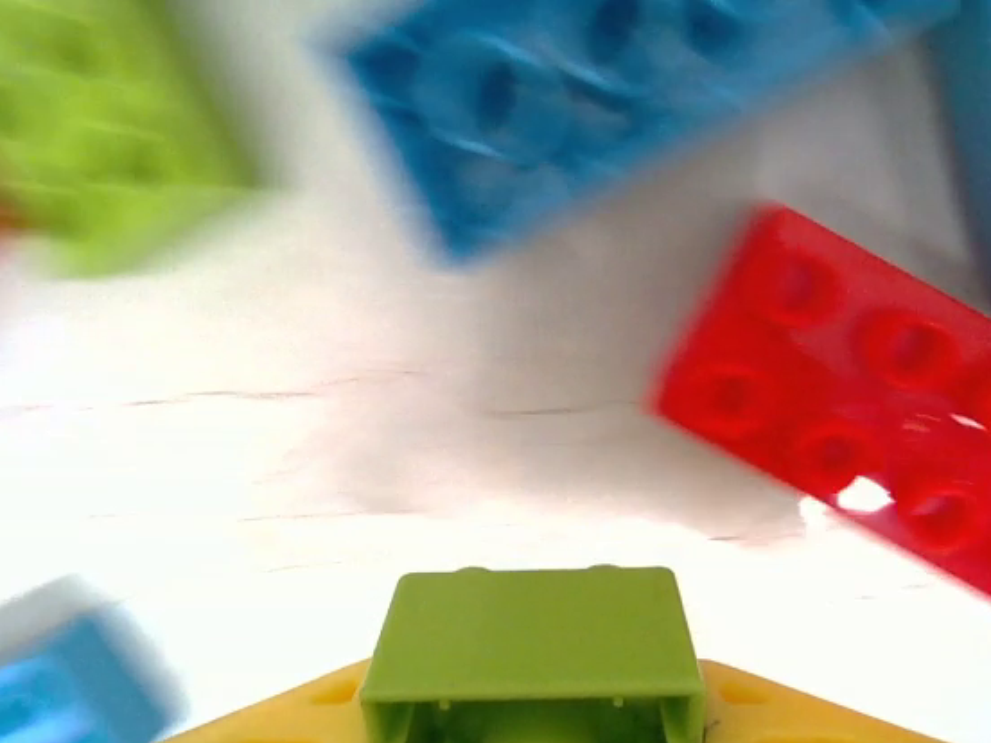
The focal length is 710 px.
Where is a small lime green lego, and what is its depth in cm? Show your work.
Pixel: (548, 690)
Edge pixels: (365, 713), (702, 713)
Span in pixels = 702 - 365 = 337 px
Actual span: about 3.2 cm
Distance from the camera = focal length * actual span / span in pixels = 710 * 3.2 / 337 = 6.7 cm
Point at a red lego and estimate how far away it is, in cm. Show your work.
Pixel: (828, 367)
Edge pixels: (856, 520), (972, 309)
Span in pixels = sqrt((972 - 856)^2 + (520 - 309)^2) = 241 px
Actual span: about 3.0 cm
Distance from the camera = focal length * actual span / span in pixels = 710 * 3.0 / 241 = 8.8 cm
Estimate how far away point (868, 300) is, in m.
0.09
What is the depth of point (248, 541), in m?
0.14
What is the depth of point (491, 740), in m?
0.07
